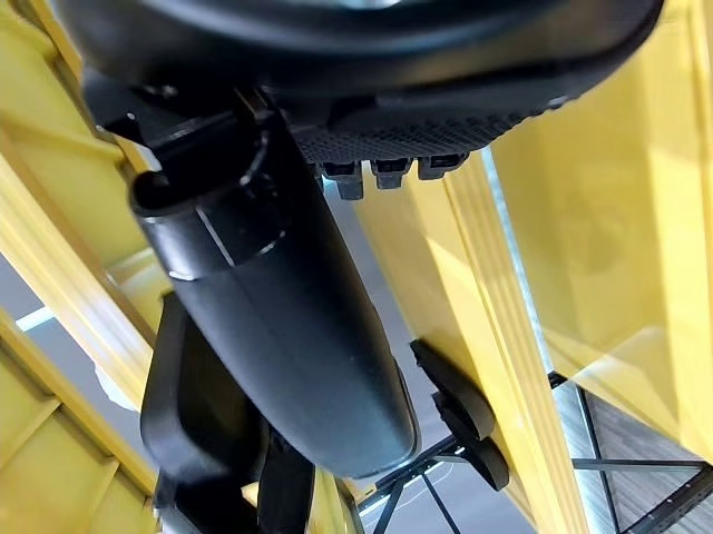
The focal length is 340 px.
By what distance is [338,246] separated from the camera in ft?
0.233

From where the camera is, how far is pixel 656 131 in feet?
1.640

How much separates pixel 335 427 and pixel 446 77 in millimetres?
78

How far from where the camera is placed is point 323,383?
0.248 ft

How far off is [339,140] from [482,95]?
1.22 inches

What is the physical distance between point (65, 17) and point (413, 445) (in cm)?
12.2

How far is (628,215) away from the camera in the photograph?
60.3cm

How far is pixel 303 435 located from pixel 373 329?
33mm

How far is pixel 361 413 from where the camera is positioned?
8.5 centimetres

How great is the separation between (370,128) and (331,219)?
19mm

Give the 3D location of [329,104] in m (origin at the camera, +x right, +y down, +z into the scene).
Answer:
(-0.004, -0.029, 0.056)

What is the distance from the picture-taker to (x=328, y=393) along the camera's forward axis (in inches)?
3.05

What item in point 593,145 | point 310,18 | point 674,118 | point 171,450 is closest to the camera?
point 310,18

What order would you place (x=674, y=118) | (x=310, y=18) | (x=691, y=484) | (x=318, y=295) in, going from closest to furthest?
(x=310, y=18)
(x=318, y=295)
(x=674, y=118)
(x=691, y=484)

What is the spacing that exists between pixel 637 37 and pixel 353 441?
0.097 meters

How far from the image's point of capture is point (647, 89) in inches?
19.04

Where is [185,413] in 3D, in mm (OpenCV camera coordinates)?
(-121, 99, 241)

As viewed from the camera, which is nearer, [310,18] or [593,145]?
[310,18]

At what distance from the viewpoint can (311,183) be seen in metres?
0.064

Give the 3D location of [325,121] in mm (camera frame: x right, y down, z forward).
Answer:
(-5, -29, 63)

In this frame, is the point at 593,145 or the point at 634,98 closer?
the point at 634,98

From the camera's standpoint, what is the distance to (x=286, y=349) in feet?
0.223

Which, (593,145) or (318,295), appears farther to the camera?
(593,145)
